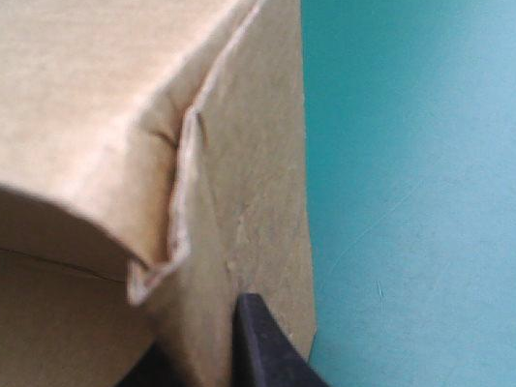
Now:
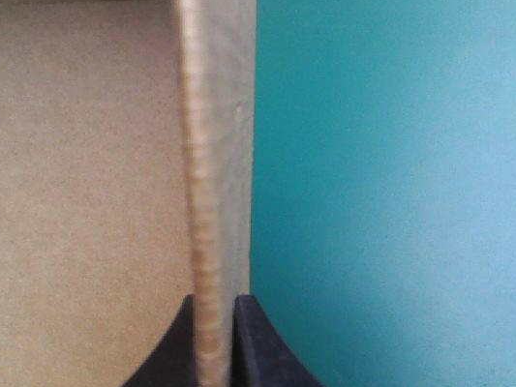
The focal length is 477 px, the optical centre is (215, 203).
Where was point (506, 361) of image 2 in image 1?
[429, 160]
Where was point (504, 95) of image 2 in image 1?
out of view
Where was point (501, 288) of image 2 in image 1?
[430, 101]
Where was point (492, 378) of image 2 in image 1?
[412, 176]
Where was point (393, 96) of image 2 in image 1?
out of view
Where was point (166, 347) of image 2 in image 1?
on the gripper
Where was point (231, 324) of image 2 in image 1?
on the gripper
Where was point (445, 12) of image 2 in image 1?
out of view
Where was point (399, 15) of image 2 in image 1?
out of view
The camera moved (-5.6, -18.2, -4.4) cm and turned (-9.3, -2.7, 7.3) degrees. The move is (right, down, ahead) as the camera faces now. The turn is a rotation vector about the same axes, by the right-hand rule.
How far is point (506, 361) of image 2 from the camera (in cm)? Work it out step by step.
Match in image 1: (429, 160)
Lens distortion: small
Corrected for the turn = (429, 160) rotated by (9.3, 2.7, -7.3) degrees = (452, 48)
Disparity in y = 48 − 361 = -313 px
Pixels from centre = 48 − 203 = -155 px
Depth = (focal length × move down − pixels from centre × move ahead) / disparity = (477 × (-18.2) − (-155) × (-4.4)) / (-313) = (-8681.4 − 682) / (-313) = -9363.4 / (-313) = 29.9 cm
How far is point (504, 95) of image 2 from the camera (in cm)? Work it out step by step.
Match in image 1: out of view, so can't triangulate
Depth by eye ≈ 36.8 cm
